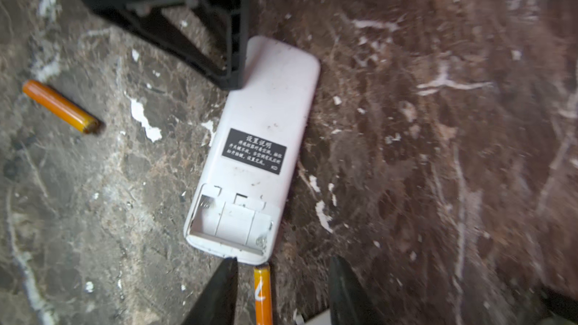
left or right for the orange battery seen at column 39, row 91
Format: JSON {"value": "left"}
How far away does the orange battery seen at column 39, row 91 sit from the point where this was shot? Give it in cm. Format: JSON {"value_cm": 14.7}
